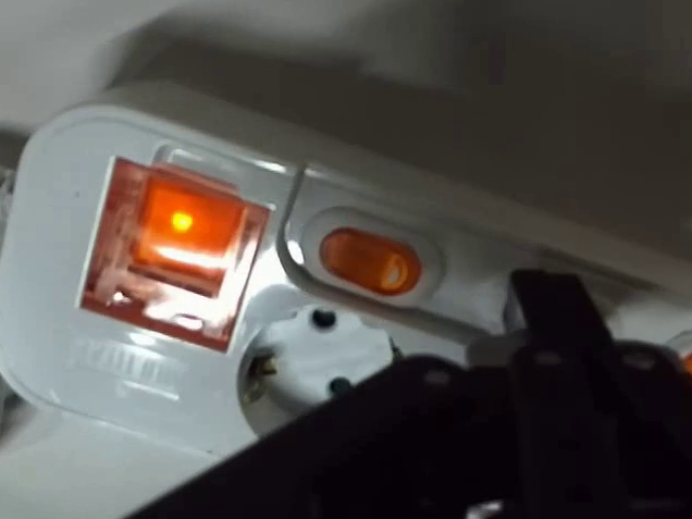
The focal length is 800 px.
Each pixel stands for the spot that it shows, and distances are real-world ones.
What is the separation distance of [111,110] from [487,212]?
0.08m

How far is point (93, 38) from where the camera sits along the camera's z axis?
0.20 m

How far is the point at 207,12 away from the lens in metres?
0.19

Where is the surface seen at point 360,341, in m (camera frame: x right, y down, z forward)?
(0.004, 0.019, 0.190)

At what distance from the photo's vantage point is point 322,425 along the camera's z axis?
10.9cm

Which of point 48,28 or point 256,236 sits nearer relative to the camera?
point 256,236

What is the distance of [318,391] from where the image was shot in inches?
7.78

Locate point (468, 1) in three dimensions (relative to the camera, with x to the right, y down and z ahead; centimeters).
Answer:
(2.9, -6.1, 18.5)

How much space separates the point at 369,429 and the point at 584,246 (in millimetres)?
90

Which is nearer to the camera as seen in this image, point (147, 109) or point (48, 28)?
point (147, 109)

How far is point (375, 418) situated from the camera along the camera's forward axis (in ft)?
0.36

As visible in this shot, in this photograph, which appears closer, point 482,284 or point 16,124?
point 482,284

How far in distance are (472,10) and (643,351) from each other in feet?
0.32

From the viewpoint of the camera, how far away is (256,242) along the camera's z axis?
16.9 cm

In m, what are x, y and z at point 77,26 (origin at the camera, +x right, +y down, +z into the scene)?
(-0.064, -0.056, 0.195)

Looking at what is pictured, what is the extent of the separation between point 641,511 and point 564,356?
0.124 feet

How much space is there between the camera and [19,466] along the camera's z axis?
24.0 centimetres

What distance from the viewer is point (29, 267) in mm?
173

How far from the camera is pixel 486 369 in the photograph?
132 mm

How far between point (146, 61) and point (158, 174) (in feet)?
0.15

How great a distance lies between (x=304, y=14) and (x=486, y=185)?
0.06 metres
